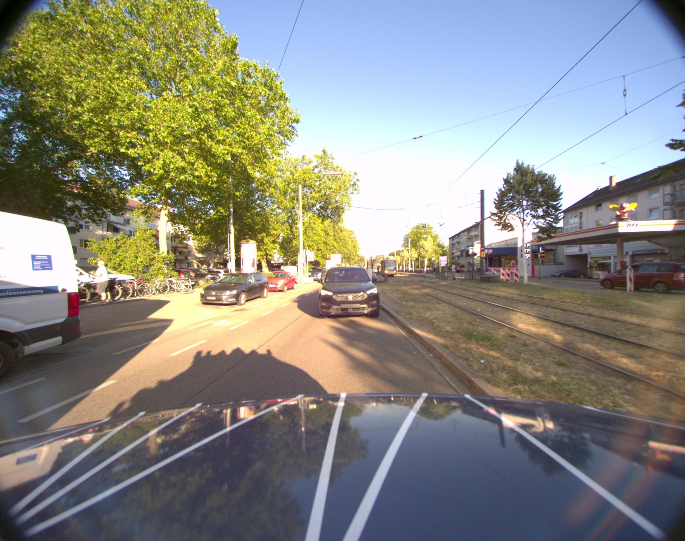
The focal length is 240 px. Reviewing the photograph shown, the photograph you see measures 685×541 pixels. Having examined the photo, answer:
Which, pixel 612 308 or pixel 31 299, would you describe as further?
pixel 612 308

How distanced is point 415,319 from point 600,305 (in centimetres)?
761

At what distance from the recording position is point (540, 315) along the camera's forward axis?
305 inches

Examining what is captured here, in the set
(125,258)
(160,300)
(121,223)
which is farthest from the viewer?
(121,223)

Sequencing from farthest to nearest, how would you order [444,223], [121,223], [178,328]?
[121,223], [444,223], [178,328]

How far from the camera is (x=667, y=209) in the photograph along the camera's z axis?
94.5 ft

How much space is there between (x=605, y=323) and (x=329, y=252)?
53941 mm

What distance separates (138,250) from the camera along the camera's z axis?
14.6 m

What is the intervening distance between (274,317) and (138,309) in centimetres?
574

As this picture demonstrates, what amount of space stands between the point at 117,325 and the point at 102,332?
83 centimetres

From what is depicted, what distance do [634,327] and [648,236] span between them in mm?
34633

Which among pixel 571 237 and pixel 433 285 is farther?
pixel 571 237

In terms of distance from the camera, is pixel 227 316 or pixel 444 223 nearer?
pixel 227 316

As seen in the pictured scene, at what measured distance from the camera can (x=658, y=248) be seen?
29.8 metres

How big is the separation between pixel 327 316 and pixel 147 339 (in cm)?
465

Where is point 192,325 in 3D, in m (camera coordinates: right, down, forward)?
(-4.90, 1.67, 7.79)

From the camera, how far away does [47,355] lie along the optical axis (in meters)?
4.01

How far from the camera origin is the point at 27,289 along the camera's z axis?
3.78 meters

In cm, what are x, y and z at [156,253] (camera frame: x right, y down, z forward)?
(-1159, -121, 1486)

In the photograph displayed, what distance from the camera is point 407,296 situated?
39.9 feet

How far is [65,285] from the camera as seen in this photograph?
4264 millimetres

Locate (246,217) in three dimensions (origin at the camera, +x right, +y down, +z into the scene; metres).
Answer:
(-10.58, -6.07, 26.09)

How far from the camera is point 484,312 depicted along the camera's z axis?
830 cm
